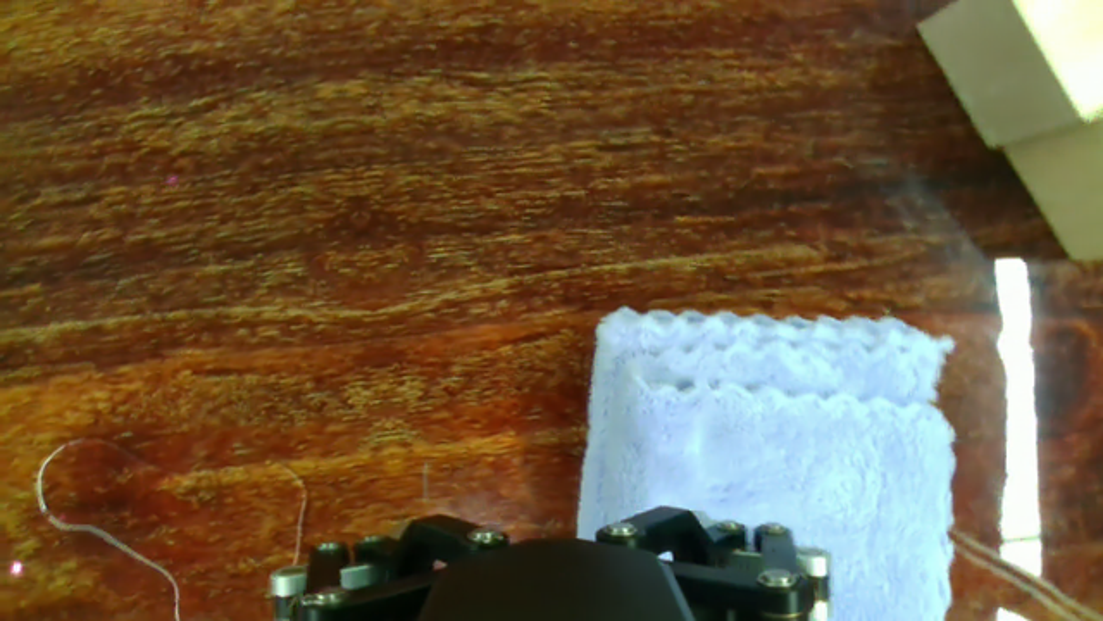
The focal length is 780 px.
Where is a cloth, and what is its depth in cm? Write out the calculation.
Position in the image: (767, 421)
Edge pixels: (585, 459), (951, 472)
Span in the image = sqrt((951 - 585)**2 + (472 - 459)**2) = 366 px
Actual span ~ 14.8 cm
Depth = focal length * actual span / span in the image = 780 * 14.8 / 366 = 31.5 cm
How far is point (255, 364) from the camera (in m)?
0.32
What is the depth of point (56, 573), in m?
0.32
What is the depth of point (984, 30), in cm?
29.5
